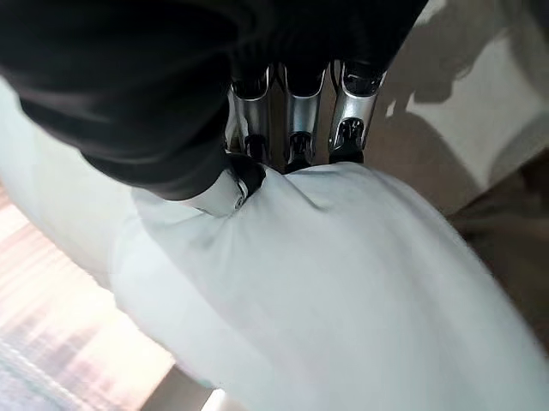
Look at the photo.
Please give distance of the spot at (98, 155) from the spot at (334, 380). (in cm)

About 9.7 centimeters.

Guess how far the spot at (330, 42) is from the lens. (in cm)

About 9.0 centimeters.

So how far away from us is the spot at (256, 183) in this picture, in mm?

About 100 millimeters.

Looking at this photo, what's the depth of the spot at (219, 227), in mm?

About 98 millimeters.

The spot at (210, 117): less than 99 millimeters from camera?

Yes.

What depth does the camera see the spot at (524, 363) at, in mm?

About 86 millimeters.

